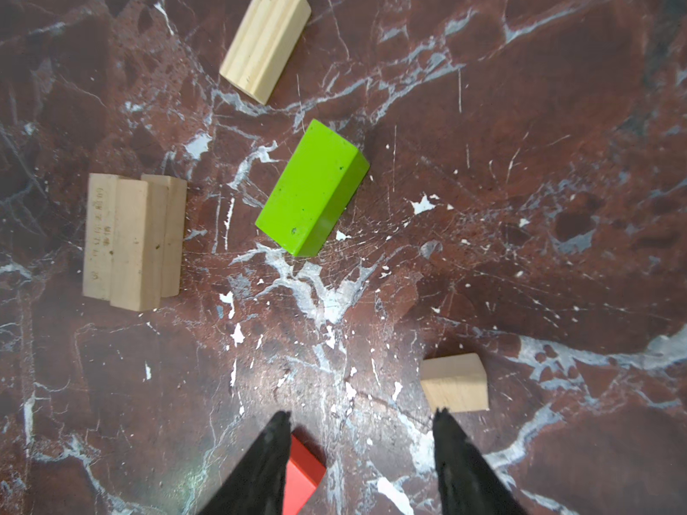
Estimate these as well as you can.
**Which one is more in the foreground, the red cube at column 302, row 472 or pixel column 577, row 445?
A. pixel column 577, row 445
B. the red cube at column 302, row 472**
A

**I want to know how far the lime-green bar at column 313, row 187 is from the camera.
A. 29.4 cm
B. 15.0 cm
C. 57.6 cm**
B

**What's the camera's distance to pixel column 386, row 47?
A. 30.2 cm
B. 16.7 cm
C. 5.1 cm
D. 9.2 cm**
B

